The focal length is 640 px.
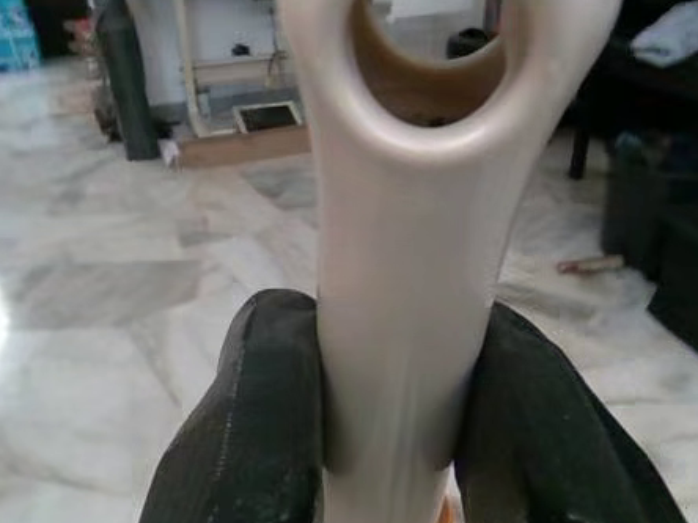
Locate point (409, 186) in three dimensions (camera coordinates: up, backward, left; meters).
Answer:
(0.007, -0.062, -0.006)

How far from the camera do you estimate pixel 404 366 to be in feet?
0.247

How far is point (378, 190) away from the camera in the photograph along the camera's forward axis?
0.063m

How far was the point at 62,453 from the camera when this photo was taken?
1.081 metres

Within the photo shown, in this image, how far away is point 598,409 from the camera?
72 millimetres

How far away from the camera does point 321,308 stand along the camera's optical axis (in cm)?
7.9

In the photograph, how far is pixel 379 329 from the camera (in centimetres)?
7.2

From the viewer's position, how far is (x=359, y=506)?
3.60 inches

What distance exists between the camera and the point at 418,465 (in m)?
0.088

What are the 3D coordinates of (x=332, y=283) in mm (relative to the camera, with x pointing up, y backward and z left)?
(-3, -74, 2)

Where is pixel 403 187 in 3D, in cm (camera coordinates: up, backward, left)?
(0.7, -6.2, -0.5)

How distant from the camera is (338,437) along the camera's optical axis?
84 mm
